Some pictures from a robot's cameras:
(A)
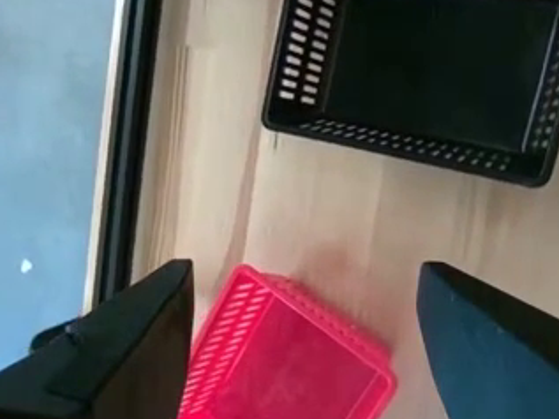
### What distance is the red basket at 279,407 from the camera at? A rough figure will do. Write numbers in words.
four hundred five millimetres

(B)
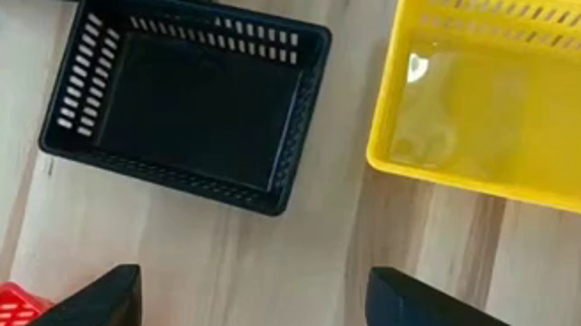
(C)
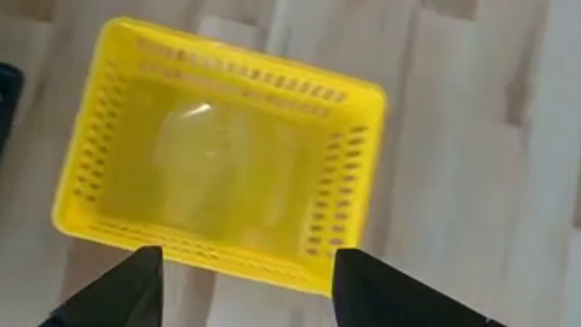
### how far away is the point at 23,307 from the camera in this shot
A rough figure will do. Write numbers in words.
two hundred ninety-nine millimetres

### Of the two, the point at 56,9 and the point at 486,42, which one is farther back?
the point at 486,42

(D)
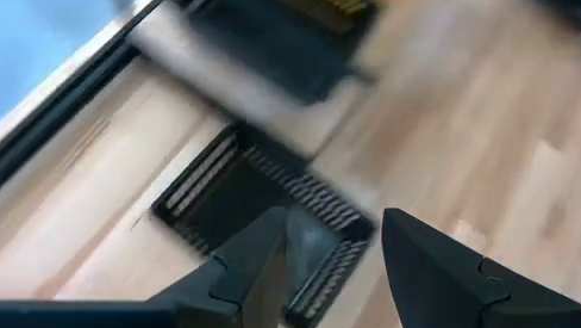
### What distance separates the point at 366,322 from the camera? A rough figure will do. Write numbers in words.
three hundred fifty-two millimetres

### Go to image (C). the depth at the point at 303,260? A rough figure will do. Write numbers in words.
three hundred thirty-six millimetres

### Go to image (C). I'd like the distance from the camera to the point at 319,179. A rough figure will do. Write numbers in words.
three hundred forty-seven millimetres

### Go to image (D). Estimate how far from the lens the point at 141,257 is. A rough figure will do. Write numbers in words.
three hundred forty millimetres

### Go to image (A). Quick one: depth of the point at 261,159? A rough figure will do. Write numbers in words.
three hundred ninety-four millimetres

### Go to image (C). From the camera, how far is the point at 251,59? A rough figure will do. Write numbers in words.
two hundred ninety-five millimetres

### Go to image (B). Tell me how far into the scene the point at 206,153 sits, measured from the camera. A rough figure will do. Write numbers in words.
three hundred eighty-two millimetres

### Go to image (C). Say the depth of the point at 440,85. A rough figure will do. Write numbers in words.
three hundred eighty-three millimetres

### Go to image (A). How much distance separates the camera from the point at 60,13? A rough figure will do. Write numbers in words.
one thousand six hundred seventeen millimetres

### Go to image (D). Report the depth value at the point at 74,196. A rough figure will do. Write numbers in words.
three hundred forty-five millimetres

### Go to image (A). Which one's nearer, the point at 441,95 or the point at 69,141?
the point at 441,95

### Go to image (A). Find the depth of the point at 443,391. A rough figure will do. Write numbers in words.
ninety-seven millimetres

